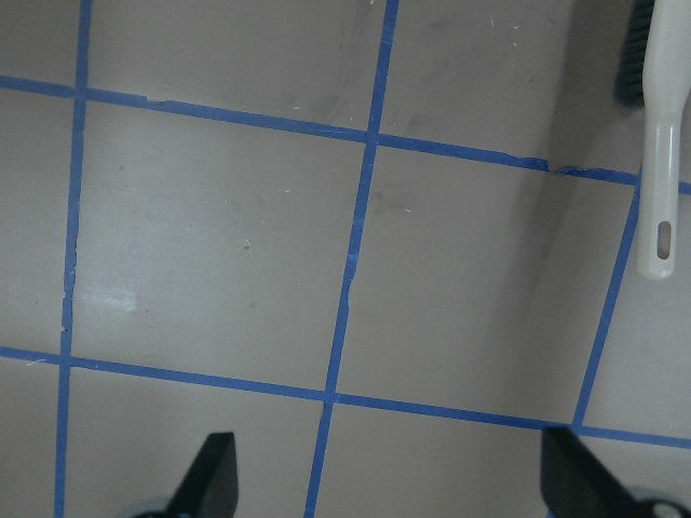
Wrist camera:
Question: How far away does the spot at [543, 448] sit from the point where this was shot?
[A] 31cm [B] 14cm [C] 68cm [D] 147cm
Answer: [B] 14cm

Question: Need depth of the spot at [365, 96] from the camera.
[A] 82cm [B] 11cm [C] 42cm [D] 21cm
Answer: [C] 42cm

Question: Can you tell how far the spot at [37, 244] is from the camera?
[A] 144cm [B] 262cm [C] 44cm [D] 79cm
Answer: [C] 44cm

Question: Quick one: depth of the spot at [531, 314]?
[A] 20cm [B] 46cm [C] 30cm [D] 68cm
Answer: [B] 46cm

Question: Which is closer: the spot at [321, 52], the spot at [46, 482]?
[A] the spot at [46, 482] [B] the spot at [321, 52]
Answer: [B] the spot at [321, 52]

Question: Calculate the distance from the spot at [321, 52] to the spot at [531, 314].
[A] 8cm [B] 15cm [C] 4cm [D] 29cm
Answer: [D] 29cm

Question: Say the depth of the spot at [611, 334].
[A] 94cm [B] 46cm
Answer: [B] 46cm

